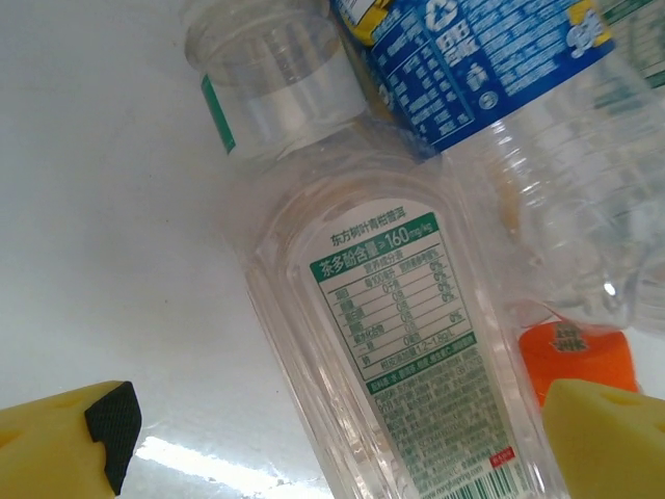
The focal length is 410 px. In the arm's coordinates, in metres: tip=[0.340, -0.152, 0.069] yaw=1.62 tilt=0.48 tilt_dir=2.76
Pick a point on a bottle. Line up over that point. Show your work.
Bottle: at (345, 228)
Spot straight below the gripper: (339, 401)
Offset right in the image ≈ 0.000 m
Offset up in the image ≈ 0.039 m
Image right, in the arm's axes = (cos(yaw), sin(yaw)) = (cos(1.62), sin(1.62)) = (-0.049, 0.999)
Image up, in the arm's axes = (-sin(yaw), cos(yaw)) = (-0.999, -0.049)
Move = offset right × image right + offset up × image up = 0.000 × (-0.049, 0.999) + 0.039 × (-0.999, -0.049) = (-0.039, -0.002) m
Target = tip + move = (0.340, -0.152) + (-0.039, -0.002) = (0.301, -0.154) m
Distance to move = √((-0.039)² + (-0.002)²) = 0.039 m
Lined up before moving (within 0.02 m)? 0.039 ≥ 0.02, so no
